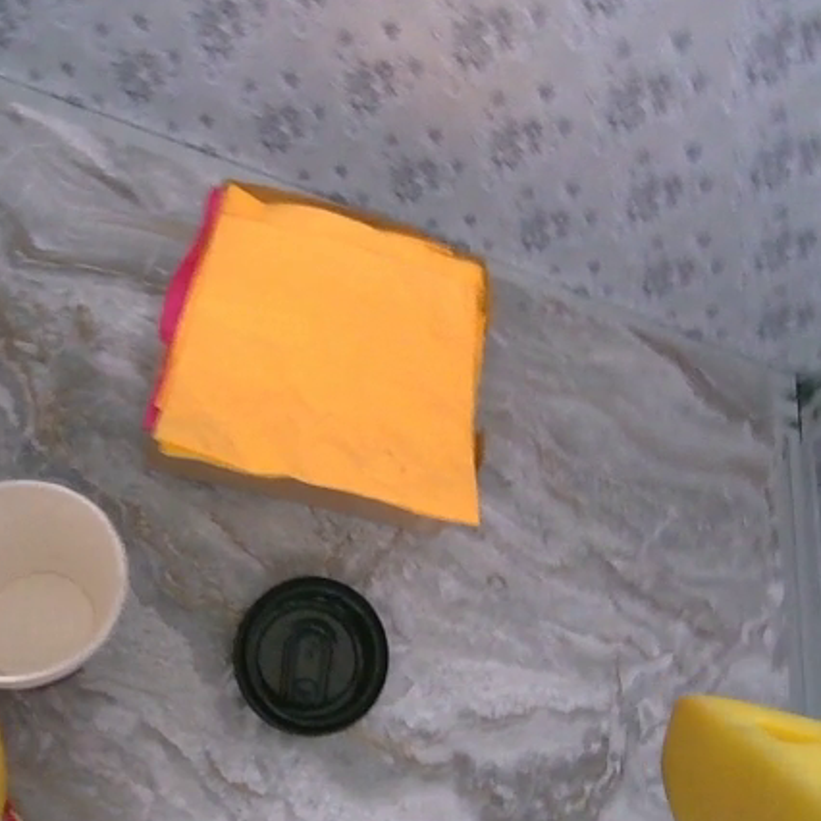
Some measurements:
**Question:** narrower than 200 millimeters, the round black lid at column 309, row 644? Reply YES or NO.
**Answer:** YES.

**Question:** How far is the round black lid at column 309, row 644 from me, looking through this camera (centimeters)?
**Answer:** 45.0 centimeters.

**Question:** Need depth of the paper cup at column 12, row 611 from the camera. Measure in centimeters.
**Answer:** 40.9 centimeters.

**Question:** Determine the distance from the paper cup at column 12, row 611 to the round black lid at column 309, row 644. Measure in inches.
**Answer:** 6.6 inches.

